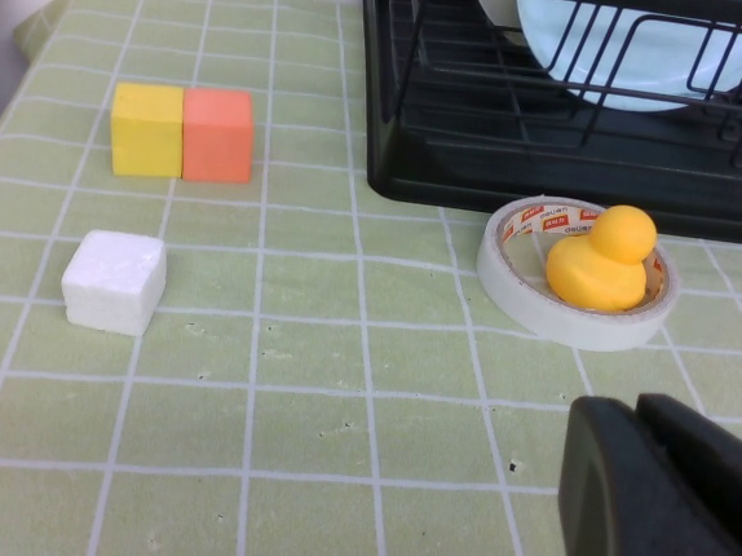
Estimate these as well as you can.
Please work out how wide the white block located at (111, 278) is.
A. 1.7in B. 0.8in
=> A
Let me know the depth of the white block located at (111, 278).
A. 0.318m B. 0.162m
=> A
